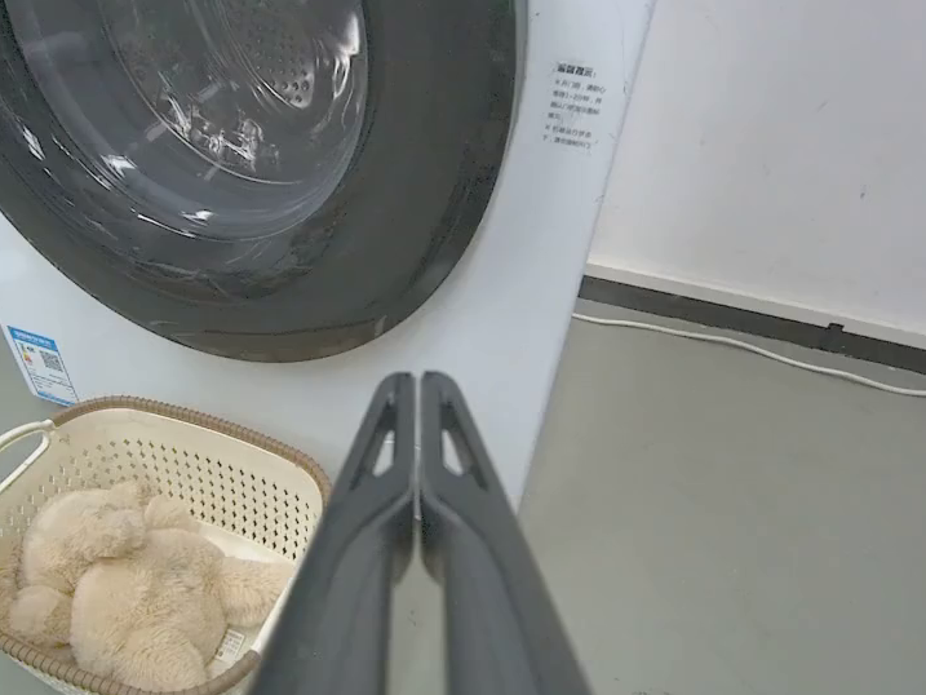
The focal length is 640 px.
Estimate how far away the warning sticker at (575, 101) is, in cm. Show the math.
Actual size ~ 4.7 cm
Edge pixels: (568, 149), (582, 65)
Size in pixels = sqrt((582 - 568)**2 + (149 - 65)**2) = 85 px
Depth = focal length * actual size / size in pixels = 640 * 4.7 / 85 = 35.4 cm
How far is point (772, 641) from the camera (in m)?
0.622
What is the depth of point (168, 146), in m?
0.542
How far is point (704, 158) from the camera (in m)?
0.878
